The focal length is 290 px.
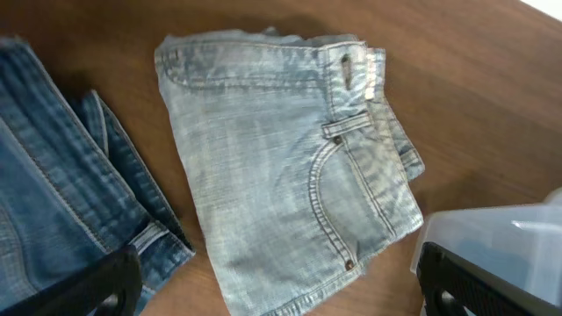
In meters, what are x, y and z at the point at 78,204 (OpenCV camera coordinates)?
(-0.138, 0.031, 0.191)

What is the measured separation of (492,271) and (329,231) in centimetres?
11.6

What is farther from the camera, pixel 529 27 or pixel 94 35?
pixel 529 27

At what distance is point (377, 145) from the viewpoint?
0.878 ft

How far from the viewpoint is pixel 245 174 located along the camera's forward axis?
0.731ft

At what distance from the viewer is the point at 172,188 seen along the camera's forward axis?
0.257 meters

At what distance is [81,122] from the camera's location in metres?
0.214

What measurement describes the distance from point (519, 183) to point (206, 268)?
352 mm

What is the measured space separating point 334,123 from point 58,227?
0.222 m

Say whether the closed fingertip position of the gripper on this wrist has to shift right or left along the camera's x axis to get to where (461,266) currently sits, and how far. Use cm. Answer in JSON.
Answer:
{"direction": "right", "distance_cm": 4.8}

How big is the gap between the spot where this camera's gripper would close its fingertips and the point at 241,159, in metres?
0.135

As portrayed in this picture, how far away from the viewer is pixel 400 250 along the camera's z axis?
28.7cm

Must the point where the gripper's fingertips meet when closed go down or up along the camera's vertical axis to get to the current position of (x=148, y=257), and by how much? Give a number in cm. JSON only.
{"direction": "down", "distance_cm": 3.7}

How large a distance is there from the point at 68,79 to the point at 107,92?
0.035 meters

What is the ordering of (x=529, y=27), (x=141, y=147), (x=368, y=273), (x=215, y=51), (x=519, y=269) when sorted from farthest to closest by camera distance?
(x=529, y=27), (x=368, y=273), (x=141, y=147), (x=215, y=51), (x=519, y=269)

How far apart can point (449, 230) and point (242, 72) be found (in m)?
0.226

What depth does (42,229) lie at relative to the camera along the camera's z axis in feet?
0.609

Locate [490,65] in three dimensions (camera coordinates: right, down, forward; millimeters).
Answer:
(248, -112, 337)

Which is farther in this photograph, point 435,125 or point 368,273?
point 435,125

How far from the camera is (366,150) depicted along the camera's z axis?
0.265 m

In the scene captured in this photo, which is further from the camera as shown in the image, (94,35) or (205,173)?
(94,35)

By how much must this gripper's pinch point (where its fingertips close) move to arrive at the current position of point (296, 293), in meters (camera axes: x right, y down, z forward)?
(0.012, 0.069, 0.120)

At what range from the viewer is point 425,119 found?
0.311 meters

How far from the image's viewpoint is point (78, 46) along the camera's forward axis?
0.259m

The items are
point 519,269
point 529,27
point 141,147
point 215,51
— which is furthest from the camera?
point 529,27

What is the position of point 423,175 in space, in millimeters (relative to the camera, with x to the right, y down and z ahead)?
(150, 18, 302)

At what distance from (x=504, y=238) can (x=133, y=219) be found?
10.31 inches
